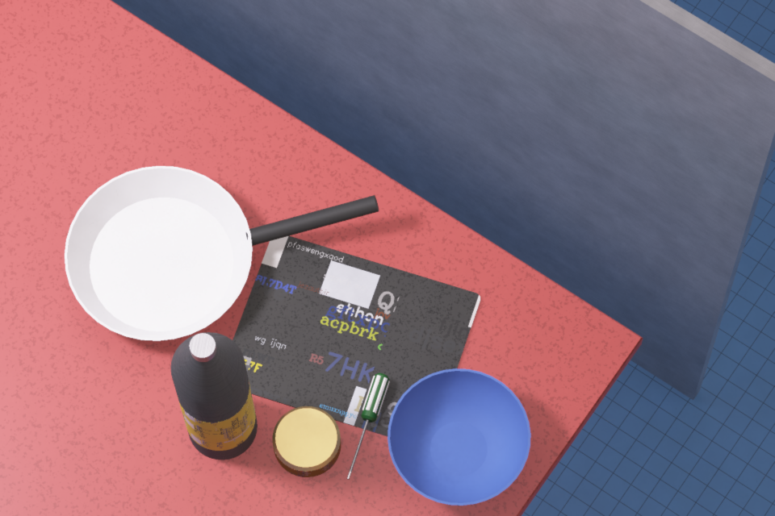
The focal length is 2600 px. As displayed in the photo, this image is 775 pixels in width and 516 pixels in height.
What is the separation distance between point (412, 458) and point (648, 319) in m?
0.900

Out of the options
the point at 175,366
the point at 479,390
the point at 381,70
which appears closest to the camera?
the point at 175,366

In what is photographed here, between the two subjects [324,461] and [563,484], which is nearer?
[324,461]

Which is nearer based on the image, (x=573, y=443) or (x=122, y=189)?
(x=122, y=189)

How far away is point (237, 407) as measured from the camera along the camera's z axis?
3.105 metres

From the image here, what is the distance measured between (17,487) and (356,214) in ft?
1.801

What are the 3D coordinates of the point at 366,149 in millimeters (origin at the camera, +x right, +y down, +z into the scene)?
(-35, -175, 4194)

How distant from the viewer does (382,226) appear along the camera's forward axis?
337.1cm

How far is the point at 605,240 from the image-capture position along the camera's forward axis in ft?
12.728

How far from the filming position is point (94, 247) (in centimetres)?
336.3

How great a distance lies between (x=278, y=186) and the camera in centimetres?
339.4

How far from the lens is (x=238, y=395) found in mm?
3073

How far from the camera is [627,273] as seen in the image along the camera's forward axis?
3.935 metres

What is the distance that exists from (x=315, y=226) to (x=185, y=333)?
8.50 inches

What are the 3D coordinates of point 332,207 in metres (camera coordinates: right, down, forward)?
(-0.071, -0.064, 3.314)

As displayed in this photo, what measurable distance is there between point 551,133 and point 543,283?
388 millimetres

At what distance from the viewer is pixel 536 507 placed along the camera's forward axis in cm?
416.4
